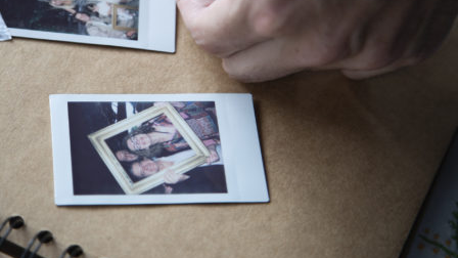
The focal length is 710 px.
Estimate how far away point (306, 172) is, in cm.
29.4
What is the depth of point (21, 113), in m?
0.291
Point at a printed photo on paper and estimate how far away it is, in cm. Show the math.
Location: (151, 151)
Opposite edges: (53, 144), (260, 157)
Size in the image = sqrt((260 - 53)^2 + (157 - 144)^2) = 207 px
Actual size ≈ 8.4 cm
Distance from the camera = focal length * actual size / size in the image = 710 * 8.4 / 207 = 28.8 cm
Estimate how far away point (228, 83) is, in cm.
31.2
